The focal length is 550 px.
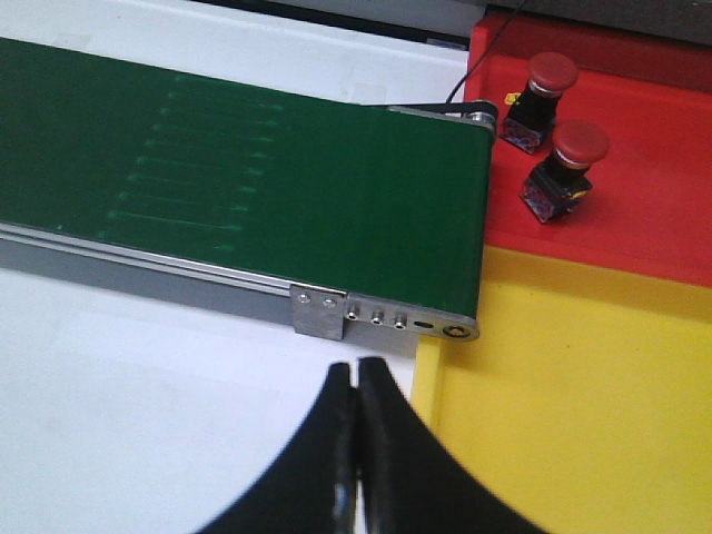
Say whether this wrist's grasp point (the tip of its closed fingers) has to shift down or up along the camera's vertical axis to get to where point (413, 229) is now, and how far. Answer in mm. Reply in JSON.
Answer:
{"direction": "up", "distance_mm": 47}

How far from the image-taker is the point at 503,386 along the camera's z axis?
365mm

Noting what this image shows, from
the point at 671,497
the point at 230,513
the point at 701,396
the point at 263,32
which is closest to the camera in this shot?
the point at 230,513

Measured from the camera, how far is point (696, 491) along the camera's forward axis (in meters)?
0.34

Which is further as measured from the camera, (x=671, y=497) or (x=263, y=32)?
(x=263, y=32)

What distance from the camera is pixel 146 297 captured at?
1.271ft

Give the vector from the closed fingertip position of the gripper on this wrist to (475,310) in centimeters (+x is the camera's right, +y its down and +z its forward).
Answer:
(6.9, 0.1, 20.2)

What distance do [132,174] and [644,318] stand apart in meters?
0.37

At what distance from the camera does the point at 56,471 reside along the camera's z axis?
0.33 metres

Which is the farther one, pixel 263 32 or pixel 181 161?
pixel 263 32

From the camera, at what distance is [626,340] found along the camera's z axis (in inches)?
15.22

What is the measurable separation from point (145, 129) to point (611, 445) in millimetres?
366

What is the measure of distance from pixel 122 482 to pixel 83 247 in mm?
141

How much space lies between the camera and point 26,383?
35.3 cm

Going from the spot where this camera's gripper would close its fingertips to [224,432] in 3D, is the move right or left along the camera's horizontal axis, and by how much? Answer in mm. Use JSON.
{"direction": "left", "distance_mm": 83}

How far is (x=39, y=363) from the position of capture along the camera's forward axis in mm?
360

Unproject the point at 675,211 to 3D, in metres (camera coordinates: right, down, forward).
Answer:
(0.262, -0.034, 0.447)

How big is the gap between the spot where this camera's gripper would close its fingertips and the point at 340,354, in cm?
26.1

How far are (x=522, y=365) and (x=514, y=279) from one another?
0.06 meters

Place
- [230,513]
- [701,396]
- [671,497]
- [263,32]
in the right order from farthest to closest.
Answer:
[263,32] > [701,396] > [671,497] > [230,513]

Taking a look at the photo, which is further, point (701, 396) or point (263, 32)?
point (263, 32)

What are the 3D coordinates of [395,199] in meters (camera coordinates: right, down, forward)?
(0.028, -0.035, 0.355)

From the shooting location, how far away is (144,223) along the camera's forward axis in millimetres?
335

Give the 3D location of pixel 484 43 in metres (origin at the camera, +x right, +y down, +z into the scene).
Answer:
(0.120, -0.190, 0.498)

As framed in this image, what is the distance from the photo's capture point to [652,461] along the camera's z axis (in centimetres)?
34.5

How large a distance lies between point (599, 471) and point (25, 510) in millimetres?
341

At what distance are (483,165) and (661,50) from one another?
25.1cm
